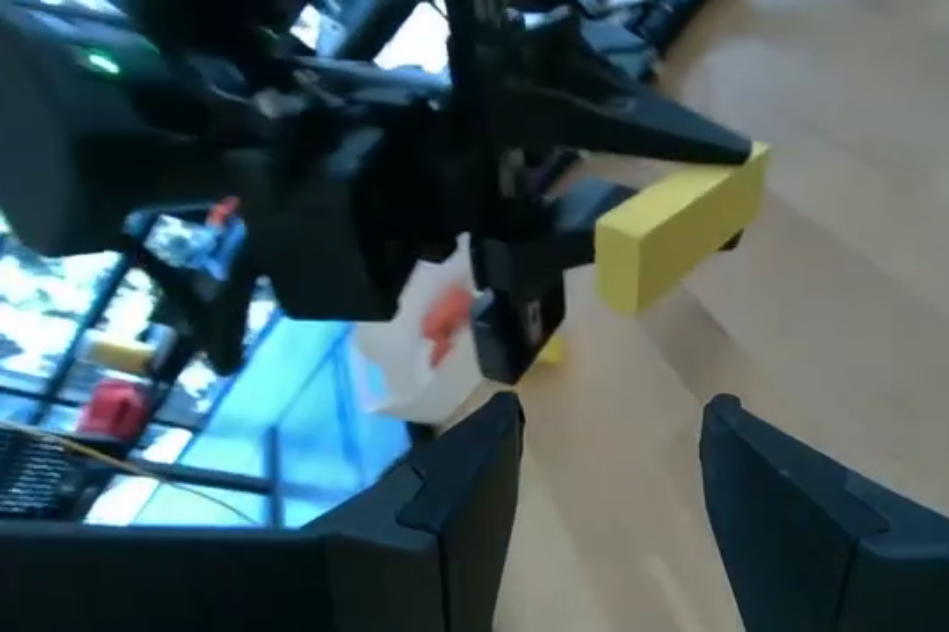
To be in line with the yellow block seen at (677, 222), the fingertips should slide 2 cm to the right.
The vertical component of the yellow block seen at (677, 222)'s offset from the gripper axis, in the wrist image, is 3 cm up.
Seen from the camera, the yellow block seen at (677, 222) lies at a depth of 15 cm.
